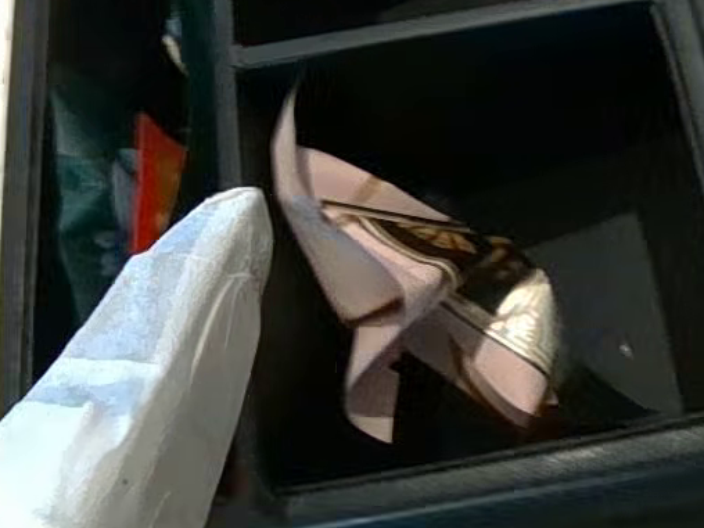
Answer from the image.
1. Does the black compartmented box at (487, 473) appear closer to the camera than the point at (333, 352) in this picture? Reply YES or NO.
YES
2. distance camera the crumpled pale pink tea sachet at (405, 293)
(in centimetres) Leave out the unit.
16
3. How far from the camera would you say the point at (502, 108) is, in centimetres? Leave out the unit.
19
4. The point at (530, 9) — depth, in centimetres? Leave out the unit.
16
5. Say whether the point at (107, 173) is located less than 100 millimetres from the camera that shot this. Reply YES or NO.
NO
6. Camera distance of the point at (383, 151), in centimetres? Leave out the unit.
20
